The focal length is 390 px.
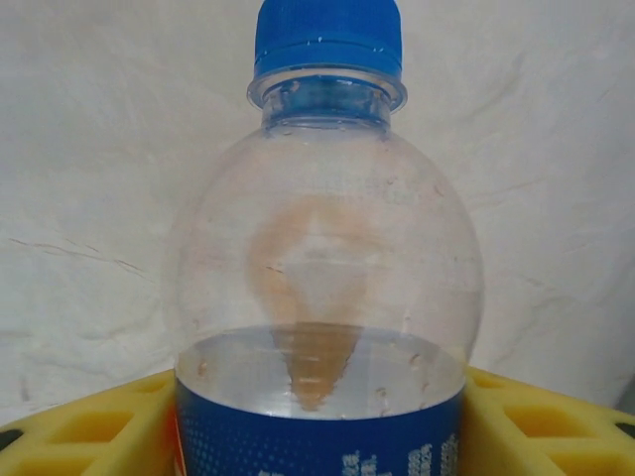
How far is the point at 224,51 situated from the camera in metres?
0.222

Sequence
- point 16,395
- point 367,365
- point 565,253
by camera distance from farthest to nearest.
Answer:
point 565,253, point 16,395, point 367,365

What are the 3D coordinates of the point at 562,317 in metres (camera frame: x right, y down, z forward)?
(0.146, 0.046, 0.225)

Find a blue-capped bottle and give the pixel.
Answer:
(322,278)

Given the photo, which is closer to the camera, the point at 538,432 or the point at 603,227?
the point at 538,432

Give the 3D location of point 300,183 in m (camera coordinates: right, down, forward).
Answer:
(-0.003, -0.013, 0.089)

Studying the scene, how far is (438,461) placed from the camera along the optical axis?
64 mm

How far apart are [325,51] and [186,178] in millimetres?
149

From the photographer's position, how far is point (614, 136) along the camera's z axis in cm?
23.5

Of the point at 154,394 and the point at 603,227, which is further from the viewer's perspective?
the point at 603,227

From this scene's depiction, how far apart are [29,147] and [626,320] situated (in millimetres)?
355

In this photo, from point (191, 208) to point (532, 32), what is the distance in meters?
0.230

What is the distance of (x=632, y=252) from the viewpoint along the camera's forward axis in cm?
23.1

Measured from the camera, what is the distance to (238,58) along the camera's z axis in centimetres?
22.2

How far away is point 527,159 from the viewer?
23.0 centimetres

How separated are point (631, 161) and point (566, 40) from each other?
0.084 meters

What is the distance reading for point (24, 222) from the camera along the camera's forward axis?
0.207m

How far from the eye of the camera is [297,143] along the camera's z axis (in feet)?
0.301
